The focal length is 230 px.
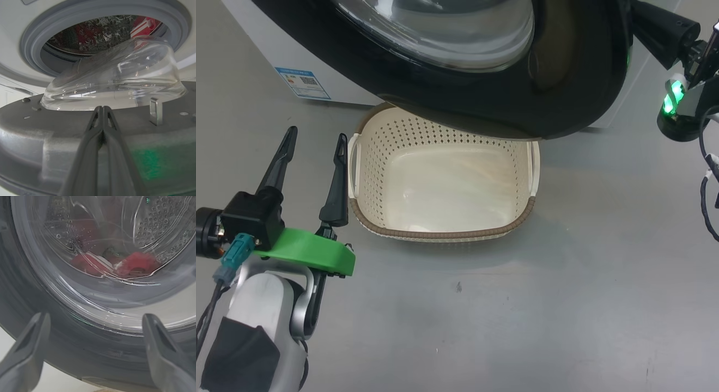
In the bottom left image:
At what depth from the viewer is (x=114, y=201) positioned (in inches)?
12.96

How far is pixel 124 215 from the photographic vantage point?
13.51 inches

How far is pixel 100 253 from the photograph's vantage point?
381 millimetres

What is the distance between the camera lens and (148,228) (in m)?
0.353

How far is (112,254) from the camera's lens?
381mm

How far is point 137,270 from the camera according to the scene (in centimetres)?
37.8

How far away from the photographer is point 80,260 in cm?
37.9

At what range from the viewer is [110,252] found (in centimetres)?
38.0
